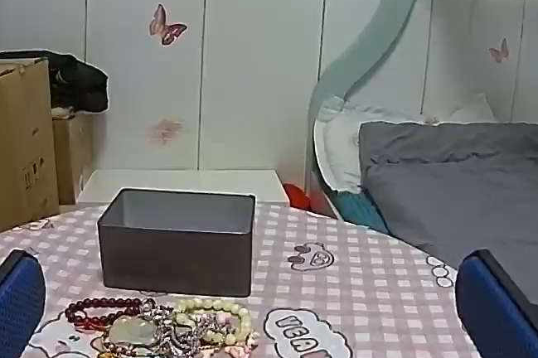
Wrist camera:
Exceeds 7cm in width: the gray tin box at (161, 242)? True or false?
true
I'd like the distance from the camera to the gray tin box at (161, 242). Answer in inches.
The camera is 17.5in from the gray tin box at (161, 242).
